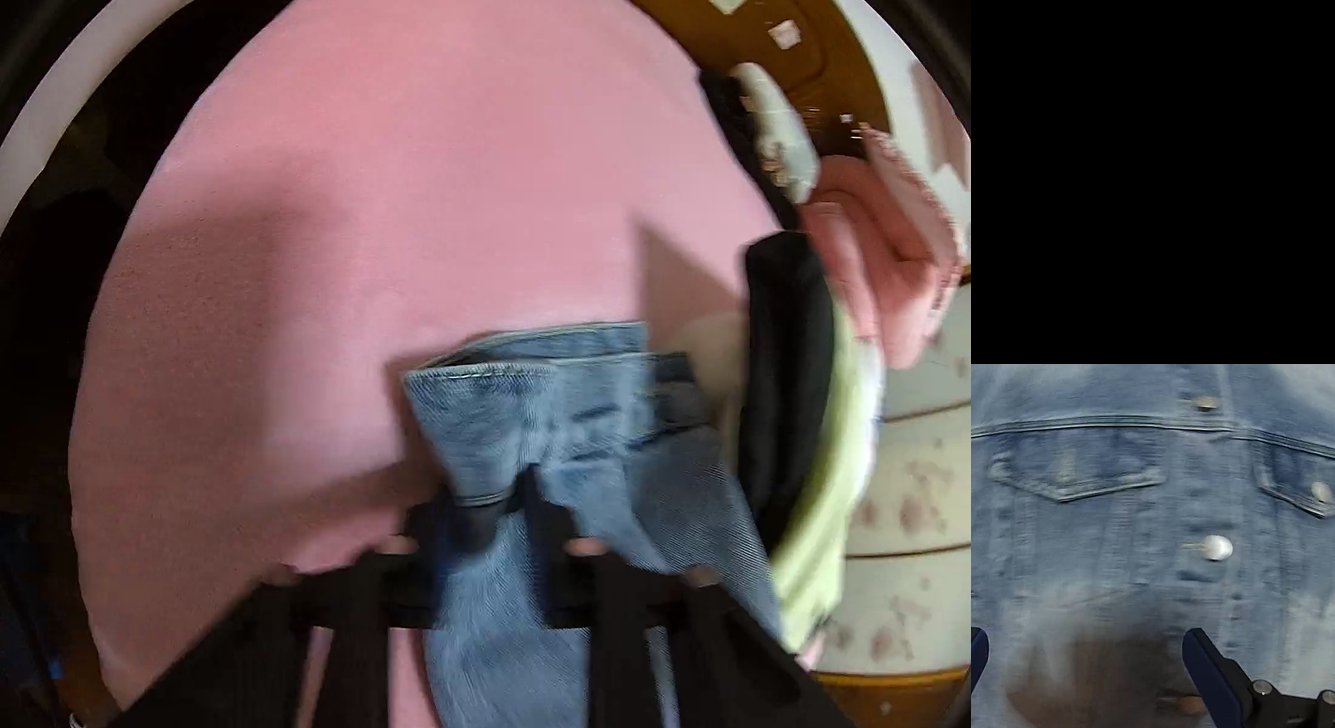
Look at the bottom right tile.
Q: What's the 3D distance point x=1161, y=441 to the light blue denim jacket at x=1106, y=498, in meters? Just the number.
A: 0.057
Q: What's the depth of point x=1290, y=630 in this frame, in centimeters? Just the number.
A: 17.1
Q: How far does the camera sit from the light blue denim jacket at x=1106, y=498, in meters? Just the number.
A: 0.179
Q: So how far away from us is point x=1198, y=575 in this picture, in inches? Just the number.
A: 6.8
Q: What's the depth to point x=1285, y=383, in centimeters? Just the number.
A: 19.2
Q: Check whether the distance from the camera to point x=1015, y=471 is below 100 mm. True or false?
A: False
